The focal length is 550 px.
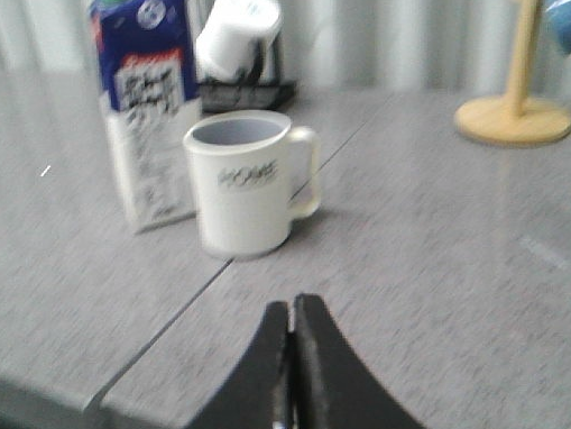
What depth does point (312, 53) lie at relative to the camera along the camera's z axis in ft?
2.86

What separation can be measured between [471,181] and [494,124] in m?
0.13

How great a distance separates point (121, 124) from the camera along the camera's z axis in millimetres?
452

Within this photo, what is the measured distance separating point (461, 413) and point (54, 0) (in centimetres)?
102.7

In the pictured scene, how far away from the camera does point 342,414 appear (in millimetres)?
73

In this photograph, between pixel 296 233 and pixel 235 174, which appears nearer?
pixel 235 174

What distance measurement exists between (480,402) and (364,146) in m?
0.39

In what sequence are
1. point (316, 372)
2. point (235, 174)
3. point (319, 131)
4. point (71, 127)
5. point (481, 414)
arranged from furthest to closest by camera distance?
point (71, 127) → point (319, 131) → point (235, 174) → point (481, 414) → point (316, 372)

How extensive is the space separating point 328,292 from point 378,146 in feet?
0.93

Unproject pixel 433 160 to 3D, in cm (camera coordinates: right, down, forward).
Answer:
(16.0, -5.9, 59.5)

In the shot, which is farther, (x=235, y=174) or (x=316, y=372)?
(x=235, y=174)

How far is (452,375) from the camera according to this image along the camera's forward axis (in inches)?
12.88

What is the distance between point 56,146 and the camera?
732 mm

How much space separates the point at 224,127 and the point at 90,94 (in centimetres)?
57.9

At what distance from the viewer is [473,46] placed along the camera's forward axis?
76.9 cm

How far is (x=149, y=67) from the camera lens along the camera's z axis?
443 millimetres

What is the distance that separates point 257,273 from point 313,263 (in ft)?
0.15

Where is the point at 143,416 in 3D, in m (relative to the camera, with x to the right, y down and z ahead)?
(-0.082, 0.115, 0.325)

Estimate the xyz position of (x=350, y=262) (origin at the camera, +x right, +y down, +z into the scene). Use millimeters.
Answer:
(51, 38, 438)

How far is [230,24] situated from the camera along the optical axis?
661 millimetres

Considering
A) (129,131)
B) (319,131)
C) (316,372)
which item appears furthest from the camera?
(319,131)

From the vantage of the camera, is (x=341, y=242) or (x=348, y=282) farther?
(x=341, y=242)

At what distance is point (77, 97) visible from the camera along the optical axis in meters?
0.94
